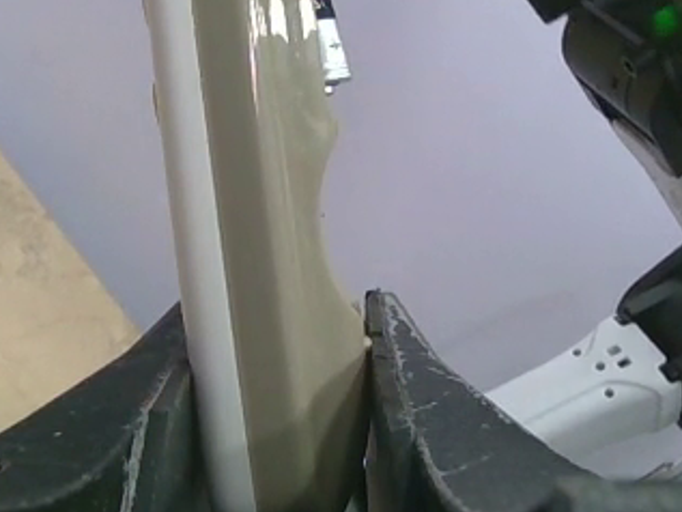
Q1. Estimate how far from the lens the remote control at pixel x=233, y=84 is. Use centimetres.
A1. About 10.1 cm.

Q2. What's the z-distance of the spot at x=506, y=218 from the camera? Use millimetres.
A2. About 782 mm.

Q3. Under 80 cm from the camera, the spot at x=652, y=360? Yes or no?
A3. Yes.

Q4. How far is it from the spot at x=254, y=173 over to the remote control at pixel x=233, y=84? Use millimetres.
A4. About 11 mm.

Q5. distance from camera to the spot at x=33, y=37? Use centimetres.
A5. About 77.8 cm.

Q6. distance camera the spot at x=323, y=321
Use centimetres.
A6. About 10.8 cm.

